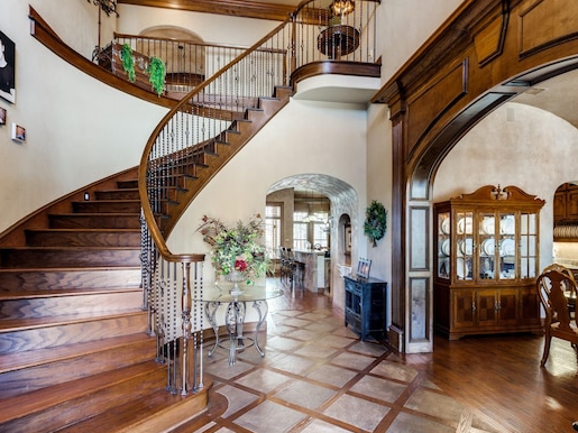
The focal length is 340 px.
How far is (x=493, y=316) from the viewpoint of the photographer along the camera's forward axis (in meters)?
4.72

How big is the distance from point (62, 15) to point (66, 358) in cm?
472

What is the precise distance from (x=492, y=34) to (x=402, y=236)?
227cm

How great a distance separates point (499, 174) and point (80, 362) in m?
5.69

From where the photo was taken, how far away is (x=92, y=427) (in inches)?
83.8

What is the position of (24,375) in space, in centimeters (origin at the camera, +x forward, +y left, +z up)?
(217, 170, -102)

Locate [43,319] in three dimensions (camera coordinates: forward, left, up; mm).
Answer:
(2664, 1929, -808)

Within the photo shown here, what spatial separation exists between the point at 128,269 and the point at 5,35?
105 inches

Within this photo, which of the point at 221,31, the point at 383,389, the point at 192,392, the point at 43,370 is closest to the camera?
the point at 43,370

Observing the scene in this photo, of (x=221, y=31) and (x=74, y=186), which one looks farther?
(x=221, y=31)

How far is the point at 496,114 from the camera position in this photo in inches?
201

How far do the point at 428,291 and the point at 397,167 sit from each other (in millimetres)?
1599

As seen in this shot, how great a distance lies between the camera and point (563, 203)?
7.21m

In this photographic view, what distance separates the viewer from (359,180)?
5520mm

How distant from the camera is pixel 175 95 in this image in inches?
240

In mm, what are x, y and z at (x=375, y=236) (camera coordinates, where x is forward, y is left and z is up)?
(4883, -1247, -286)

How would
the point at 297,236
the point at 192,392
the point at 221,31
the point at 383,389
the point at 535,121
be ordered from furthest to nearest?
the point at 297,236, the point at 221,31, the point at 535,121, the point at 383,389, the point at 192,392

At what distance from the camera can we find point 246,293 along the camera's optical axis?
4112 mm

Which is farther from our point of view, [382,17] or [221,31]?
[221,31]

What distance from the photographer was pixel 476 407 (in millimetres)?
2777

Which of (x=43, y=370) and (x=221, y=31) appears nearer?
(x=43, y=370)

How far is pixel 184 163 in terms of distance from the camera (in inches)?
203

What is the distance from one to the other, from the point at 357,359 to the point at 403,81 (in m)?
3.31
